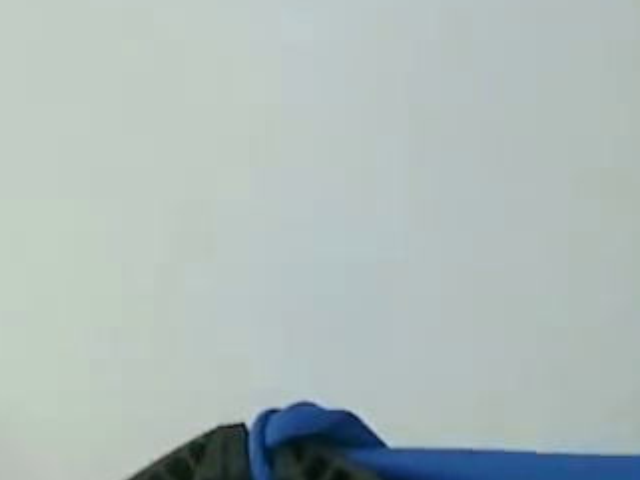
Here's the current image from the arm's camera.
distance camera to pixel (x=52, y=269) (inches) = 22.1
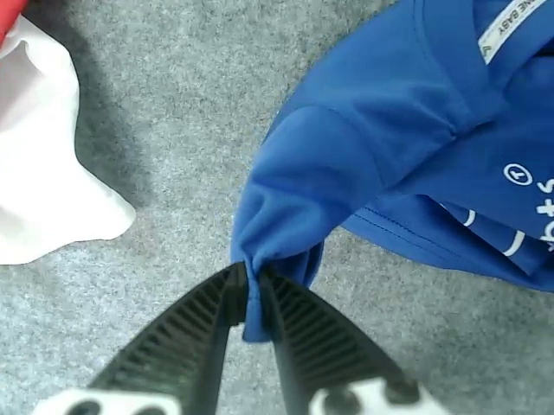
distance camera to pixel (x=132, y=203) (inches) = 9.1
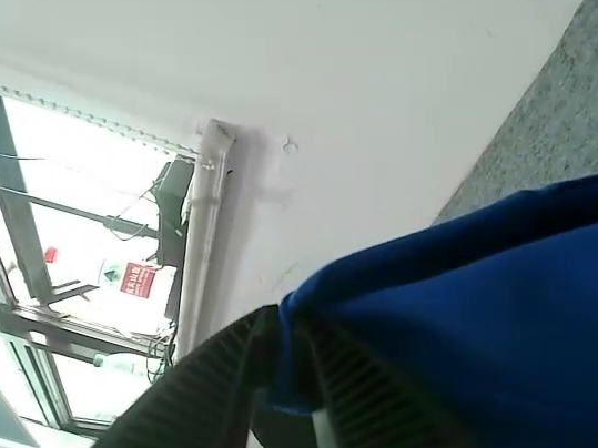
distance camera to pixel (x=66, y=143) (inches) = 34.4
